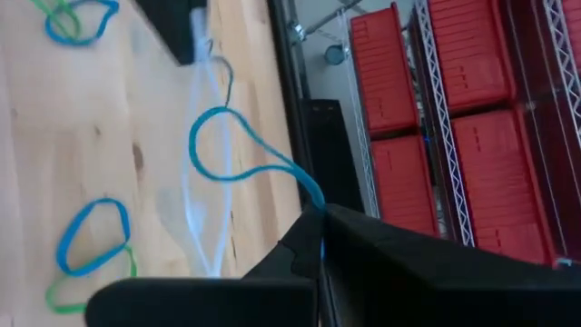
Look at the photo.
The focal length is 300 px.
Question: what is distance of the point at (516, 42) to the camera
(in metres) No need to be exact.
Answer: 1.02 m.

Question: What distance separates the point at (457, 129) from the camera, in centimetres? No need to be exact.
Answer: 101 cm.

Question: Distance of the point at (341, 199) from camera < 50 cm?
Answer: No.

